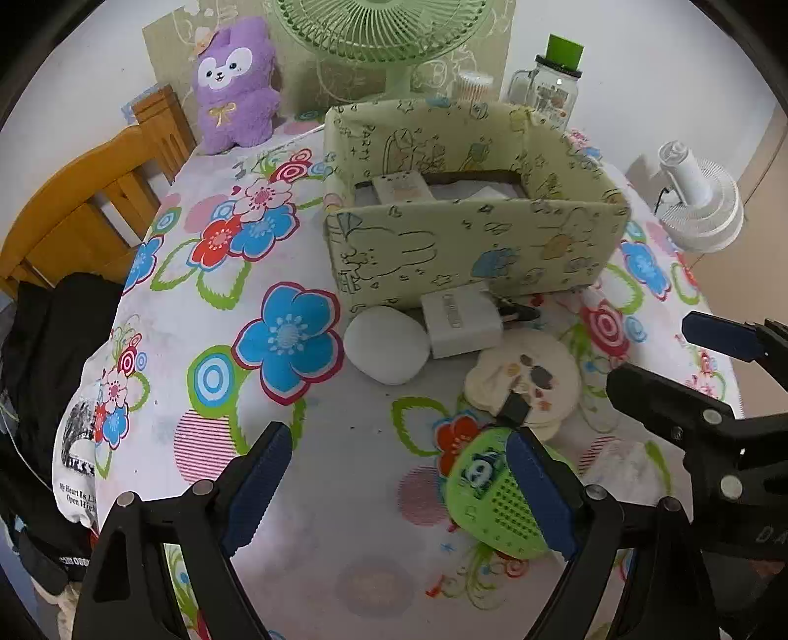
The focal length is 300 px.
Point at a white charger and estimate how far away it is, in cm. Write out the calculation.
Position in the image: (460, 323)
Endpoints: (426, 327), (498, 312)
Span in pixels = √((498 - 426)² + (327 - 312)²) = 74 px
Physical span ≈ 4.7 cm
Depth = focal length · physical span / span in pixels = 300 · 4.7 / 74 = 19.1 cm
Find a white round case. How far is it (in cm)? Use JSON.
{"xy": [387, 344], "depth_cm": 18.9}
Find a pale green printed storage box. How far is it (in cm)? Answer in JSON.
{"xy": [472, 245], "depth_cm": 15.6}
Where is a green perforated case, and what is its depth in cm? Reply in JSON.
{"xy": [492, 492], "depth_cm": 15.8}
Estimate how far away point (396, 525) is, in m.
0.16
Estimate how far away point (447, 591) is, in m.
0.14
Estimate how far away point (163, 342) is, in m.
0.20
